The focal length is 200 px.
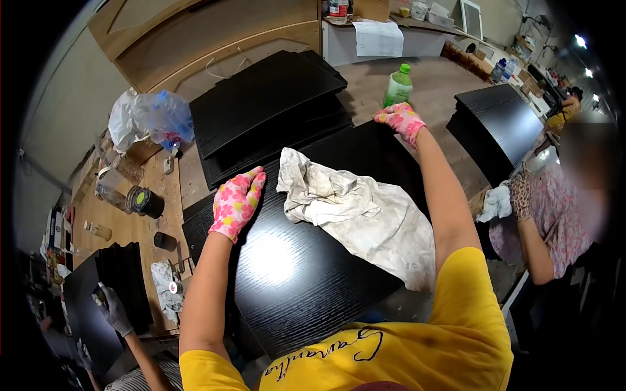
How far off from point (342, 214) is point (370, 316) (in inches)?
16.00

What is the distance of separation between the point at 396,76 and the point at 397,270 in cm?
60.2

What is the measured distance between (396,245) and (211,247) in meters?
0.306

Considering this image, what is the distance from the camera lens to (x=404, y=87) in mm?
507

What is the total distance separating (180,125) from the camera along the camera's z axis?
55.3 centimetres

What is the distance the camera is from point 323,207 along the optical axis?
335 millimetres

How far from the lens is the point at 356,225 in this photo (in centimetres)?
33.1

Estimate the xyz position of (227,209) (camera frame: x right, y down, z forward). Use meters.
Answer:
(-0.153, 0.010, 0.307)

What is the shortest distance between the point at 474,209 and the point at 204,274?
2.433 ft

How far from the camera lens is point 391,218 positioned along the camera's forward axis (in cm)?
32.2

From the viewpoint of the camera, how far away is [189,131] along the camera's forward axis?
61.7 centimetres

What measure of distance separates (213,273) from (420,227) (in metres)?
0.353

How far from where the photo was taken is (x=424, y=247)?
1.035ft

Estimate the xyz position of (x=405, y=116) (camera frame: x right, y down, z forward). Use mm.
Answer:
(168, -173, 343)

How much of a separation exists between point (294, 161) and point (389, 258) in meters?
0.227

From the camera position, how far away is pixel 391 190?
1.053ft

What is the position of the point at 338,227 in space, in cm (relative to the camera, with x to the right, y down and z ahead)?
(3.1, 4.0, 33.4)

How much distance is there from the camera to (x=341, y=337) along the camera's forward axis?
26.8cm
